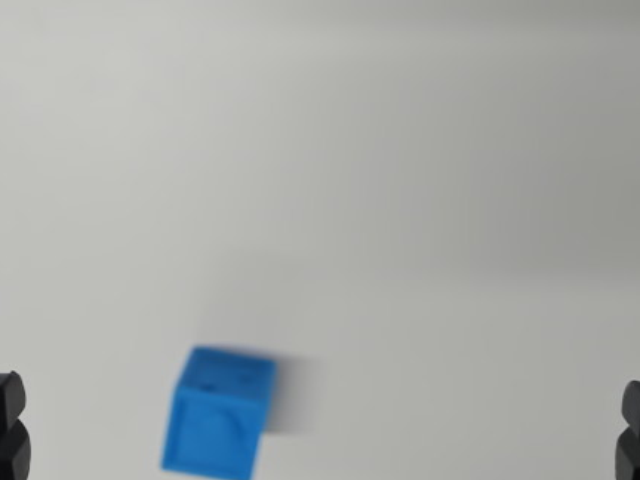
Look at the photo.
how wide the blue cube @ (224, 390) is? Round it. 5 cm.
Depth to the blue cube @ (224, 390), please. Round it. 43 cm.
